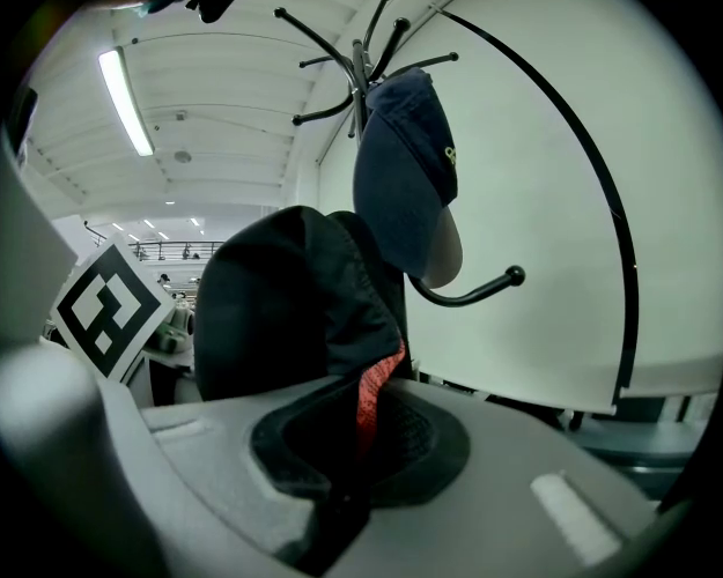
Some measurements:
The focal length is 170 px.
Give the depth of the hook at (x=479, y=297) relative to the camera. In inches, please. Return JSON. -> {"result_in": 6.0}
